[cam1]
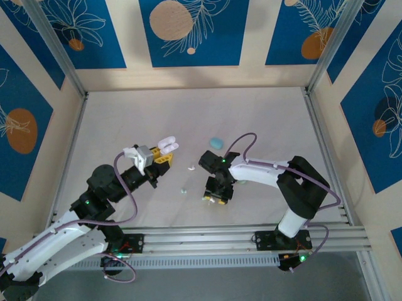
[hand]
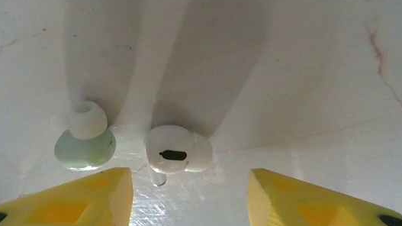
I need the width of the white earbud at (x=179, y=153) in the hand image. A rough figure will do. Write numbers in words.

fourteen millimetres

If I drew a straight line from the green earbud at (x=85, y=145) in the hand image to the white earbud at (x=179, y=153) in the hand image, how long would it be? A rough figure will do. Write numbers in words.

thirty-one millimetres

